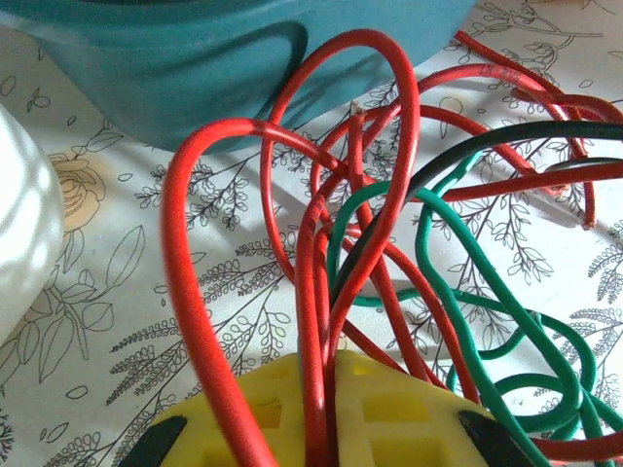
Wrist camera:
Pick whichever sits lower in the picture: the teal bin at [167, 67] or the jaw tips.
In the picture, the jaw tips appear lower than the teal bin at [167, 67].
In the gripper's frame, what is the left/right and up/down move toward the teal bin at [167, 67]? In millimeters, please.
It's 33 millimeters to the left and 69 millimeters up in the gripper's frame.
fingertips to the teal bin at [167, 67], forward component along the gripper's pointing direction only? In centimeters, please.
Roughly 1.6 centimeters.
